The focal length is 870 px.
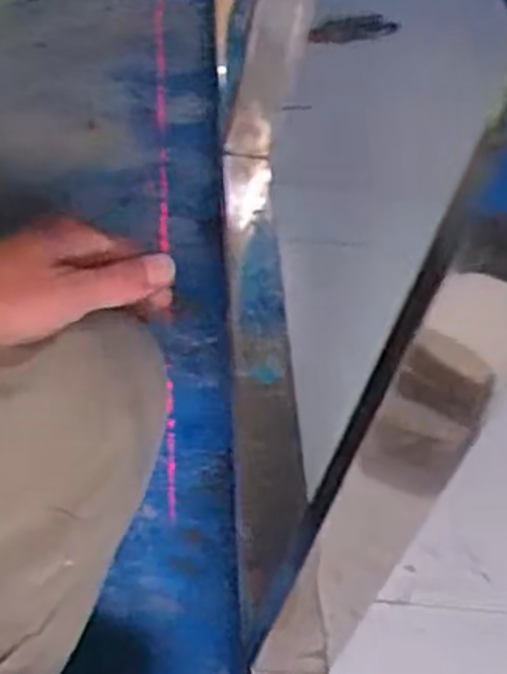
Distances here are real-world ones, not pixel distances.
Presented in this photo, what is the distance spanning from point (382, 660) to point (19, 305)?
0.436 m

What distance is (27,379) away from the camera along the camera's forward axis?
44.5 cm

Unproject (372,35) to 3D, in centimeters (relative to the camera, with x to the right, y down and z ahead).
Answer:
(19.3, -50.3, 151.5)

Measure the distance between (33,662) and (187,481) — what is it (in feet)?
1.467

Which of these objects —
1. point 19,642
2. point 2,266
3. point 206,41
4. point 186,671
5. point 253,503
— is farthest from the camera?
point 206,41

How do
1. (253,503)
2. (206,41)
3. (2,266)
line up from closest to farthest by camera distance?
(2,266) → (253,503) → (206,41)

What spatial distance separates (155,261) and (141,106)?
1277 millimetres

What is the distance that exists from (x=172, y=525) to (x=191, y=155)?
73.6 cm

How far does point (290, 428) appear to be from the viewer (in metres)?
0.846

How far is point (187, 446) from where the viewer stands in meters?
1.083

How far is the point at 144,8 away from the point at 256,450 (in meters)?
1.411

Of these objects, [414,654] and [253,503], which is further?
[253,503]

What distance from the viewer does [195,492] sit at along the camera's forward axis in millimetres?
1037

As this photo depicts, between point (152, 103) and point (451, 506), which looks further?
point (152, 103)

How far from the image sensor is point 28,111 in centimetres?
172.2

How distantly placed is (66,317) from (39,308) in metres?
0.015

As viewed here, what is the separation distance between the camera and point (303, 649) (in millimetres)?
688

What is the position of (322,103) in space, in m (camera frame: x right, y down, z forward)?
(0.114, -0.404, 1.560)

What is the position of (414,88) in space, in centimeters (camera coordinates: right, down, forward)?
(26.8, -42.2, 154.9)

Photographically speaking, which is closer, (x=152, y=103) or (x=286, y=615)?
(x=286, y=615)

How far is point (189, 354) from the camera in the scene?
3.936 feet

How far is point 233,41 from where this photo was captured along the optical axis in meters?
1.551

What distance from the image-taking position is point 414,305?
0.447 meters
